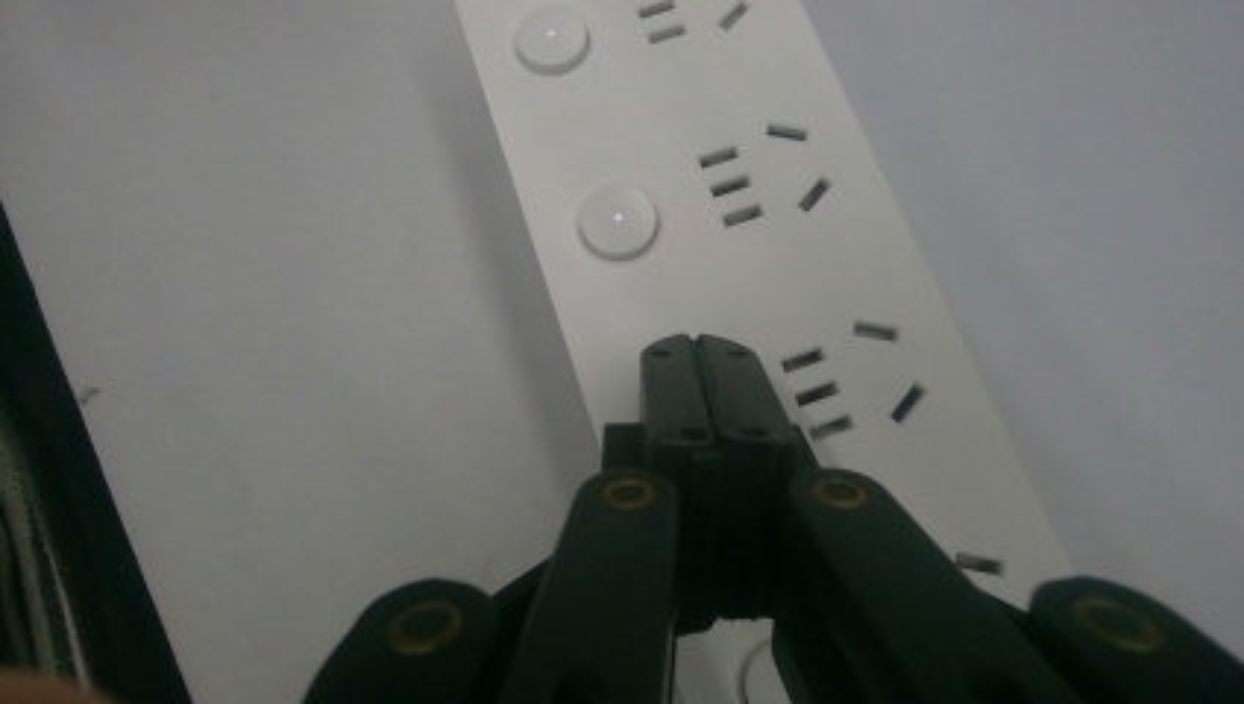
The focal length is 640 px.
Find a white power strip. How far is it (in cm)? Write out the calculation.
Pixel: (705, 250)
Endpoints: (580, 376), (904, 225)
Size in pixels = √((904 - 580)² + (376 - 225)²) = 357 px
Real size ≈ 6.6 cm
Depth = focal length · real size / size in pixels = 640 · 6.6 / 357 = 11.8 cm
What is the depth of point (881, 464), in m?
0.108
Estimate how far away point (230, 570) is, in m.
0.138
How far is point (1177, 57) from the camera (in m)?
0.160
